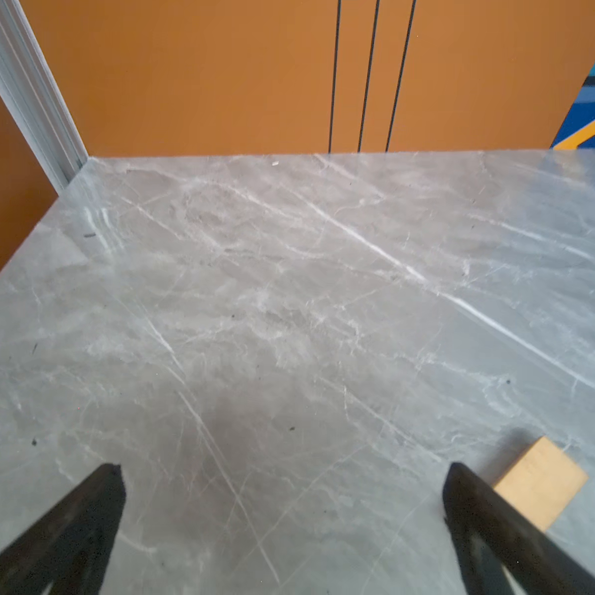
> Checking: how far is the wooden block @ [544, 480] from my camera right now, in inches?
7
